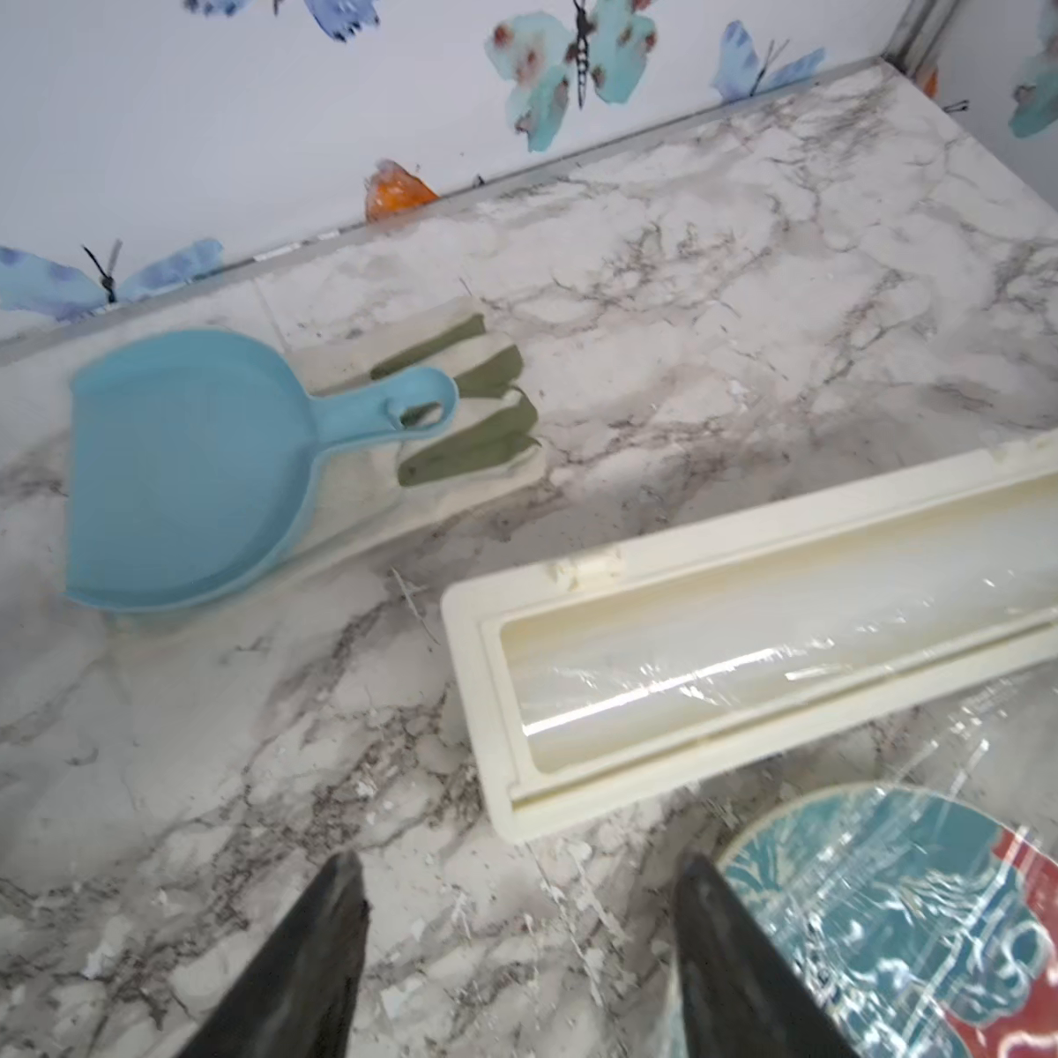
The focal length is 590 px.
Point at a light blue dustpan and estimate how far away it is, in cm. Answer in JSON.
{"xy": [203, 438], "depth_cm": 32.7}
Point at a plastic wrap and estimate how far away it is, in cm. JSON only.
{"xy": [708, 644], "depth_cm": 23.9}
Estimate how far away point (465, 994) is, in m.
0.250
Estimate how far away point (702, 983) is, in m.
0.069
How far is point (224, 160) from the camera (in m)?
0.354
